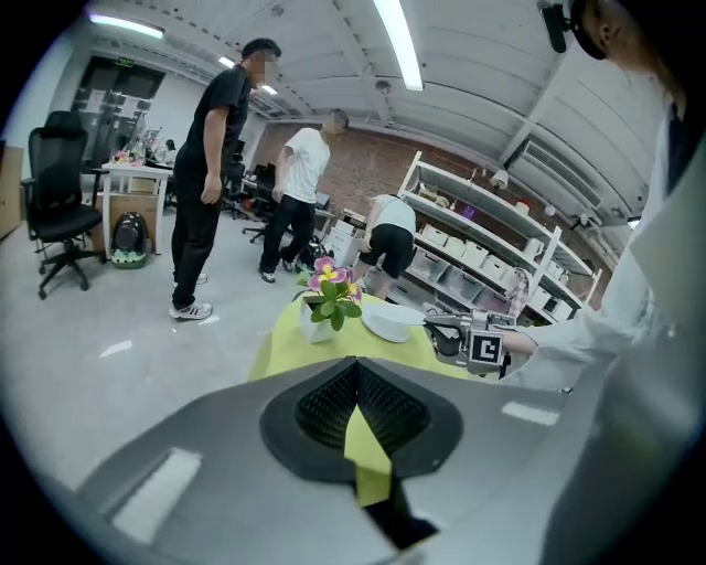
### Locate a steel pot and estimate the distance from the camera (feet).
I can't find the steel pot in this picture.

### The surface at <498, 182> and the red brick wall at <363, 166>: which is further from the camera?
the red brick wall at <363, 166>

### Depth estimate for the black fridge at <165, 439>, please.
This photo doesn't show any black fridge.

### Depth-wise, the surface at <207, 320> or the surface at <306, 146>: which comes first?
the surface at <207, 320>

